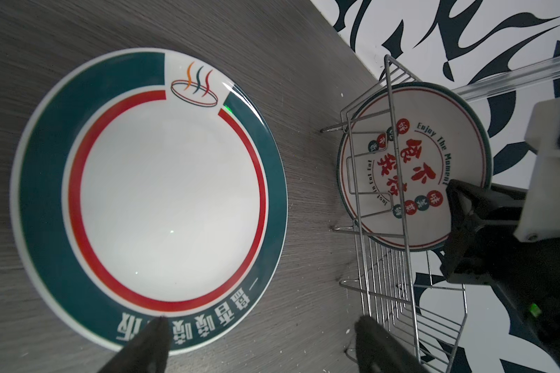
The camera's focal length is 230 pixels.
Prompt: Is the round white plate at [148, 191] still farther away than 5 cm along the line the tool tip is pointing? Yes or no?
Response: Yes

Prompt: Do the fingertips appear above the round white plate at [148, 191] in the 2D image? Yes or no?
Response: No

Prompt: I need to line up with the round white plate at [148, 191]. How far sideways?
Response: 8.3 cm left

